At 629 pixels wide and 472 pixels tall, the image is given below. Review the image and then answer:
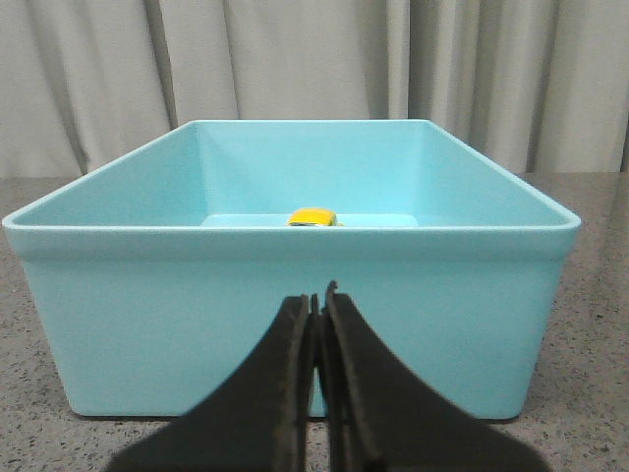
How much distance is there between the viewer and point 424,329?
207 millimetres

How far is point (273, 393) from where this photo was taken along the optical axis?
0.073m

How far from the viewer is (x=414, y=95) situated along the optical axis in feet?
2.263

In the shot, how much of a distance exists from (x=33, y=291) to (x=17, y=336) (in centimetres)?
13.0

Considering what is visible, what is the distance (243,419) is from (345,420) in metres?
0.021

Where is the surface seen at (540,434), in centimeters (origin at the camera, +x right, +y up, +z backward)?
(10.2, -10.0, -22.1)

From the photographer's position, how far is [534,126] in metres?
0.699

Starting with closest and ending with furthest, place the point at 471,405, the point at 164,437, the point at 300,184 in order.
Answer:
the point at 164,437 → the point at 471,405 → the point at 300,184

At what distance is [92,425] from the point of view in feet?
0.754

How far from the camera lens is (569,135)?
2.263ft

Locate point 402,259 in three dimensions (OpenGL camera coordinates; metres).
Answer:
(0.035, -0.018, -0.193)

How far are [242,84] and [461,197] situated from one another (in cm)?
41.2

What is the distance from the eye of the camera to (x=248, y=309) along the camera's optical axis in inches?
8.04

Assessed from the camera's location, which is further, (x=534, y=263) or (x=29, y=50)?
(x=29, y=50)

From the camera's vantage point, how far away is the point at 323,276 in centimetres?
19.8

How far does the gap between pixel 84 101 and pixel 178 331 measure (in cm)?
55.5

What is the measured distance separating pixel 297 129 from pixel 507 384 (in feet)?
1.073

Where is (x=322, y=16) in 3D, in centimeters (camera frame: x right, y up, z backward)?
(1.0, 25.5, -62.4)

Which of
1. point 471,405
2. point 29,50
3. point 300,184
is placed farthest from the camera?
point 29,50

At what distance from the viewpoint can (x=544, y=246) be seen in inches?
7.43

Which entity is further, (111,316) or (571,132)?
(571,132)

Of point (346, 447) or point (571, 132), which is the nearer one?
point (346, 447)

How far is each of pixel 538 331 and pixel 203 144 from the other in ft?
1.209
